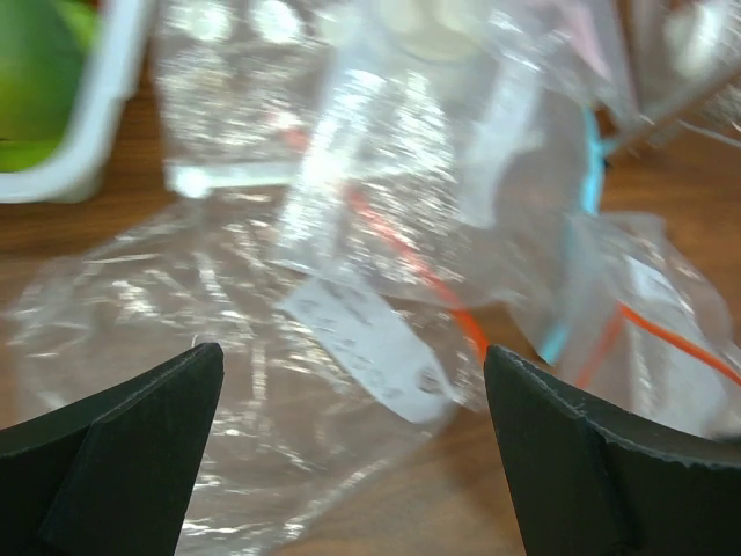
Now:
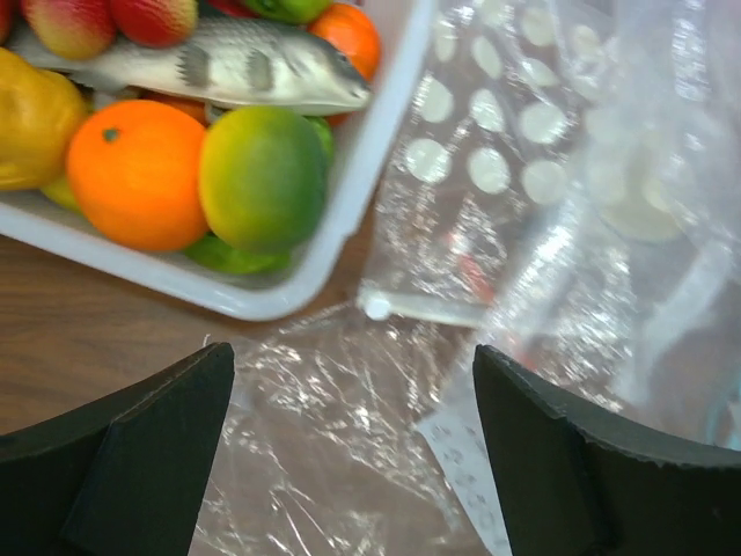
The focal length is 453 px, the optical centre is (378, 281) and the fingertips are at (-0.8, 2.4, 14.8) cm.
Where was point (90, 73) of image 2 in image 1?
out of view
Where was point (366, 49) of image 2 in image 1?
out of view
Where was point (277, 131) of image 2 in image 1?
out of view
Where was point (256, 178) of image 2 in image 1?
out of view
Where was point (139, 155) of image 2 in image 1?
out of view
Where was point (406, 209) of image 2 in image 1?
[191, 72]
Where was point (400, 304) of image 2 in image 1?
[213, 175]
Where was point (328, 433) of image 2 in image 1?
[186, 335]
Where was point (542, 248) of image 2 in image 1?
[343, 89]
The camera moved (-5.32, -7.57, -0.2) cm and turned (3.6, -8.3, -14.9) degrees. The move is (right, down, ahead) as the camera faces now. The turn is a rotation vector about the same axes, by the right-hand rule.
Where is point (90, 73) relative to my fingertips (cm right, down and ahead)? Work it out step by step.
Same point in image 1: out of view, so can't triangulate
Estimated depth: about 22.5 cm
Right of the camera: about -14.5 cm
Down from the camera: about -10.5 cm
Offset = (right, down, depth) - fingertips = (-14.5, -10.5, 22.5) - (-0.8, 2.4, 14.8) = (-13.7, -12.9, 7.7) cm
Is that point where the fingertips would close? no
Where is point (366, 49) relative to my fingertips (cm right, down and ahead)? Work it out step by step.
Same point in image 1: out of view, so can't triangulate
Estimated depth: about 29.3 cm
Right of the camera: about -0.8 cm
Down from the camera: about -15.2 cm
Offset = (right, down, depth) - fingertips = (-0.8, -15.2, 29.3) - (-0.8, 2.4, 14.8) = (0.0, -17.6, 14.5) cm
Is that point where the fingertips would close? no
